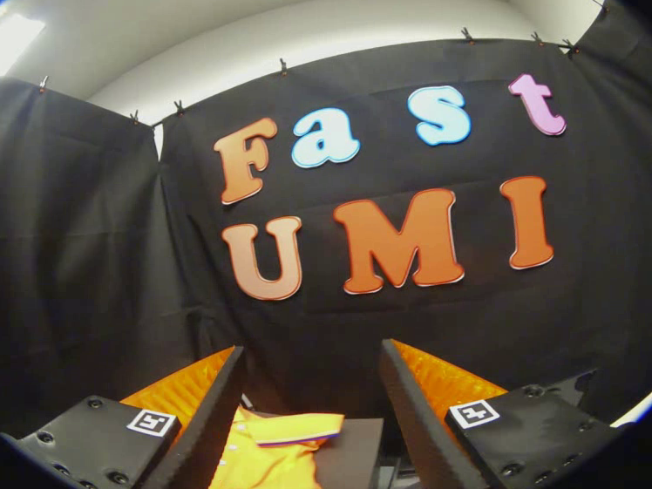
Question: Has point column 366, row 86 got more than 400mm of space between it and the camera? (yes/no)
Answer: Yes

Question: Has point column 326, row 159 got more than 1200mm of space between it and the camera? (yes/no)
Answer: No

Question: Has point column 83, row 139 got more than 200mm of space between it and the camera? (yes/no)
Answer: Yes

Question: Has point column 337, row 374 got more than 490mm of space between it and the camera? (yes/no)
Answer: Yes

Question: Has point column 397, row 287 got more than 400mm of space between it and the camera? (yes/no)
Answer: Yes

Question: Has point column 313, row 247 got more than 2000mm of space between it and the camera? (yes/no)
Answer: No

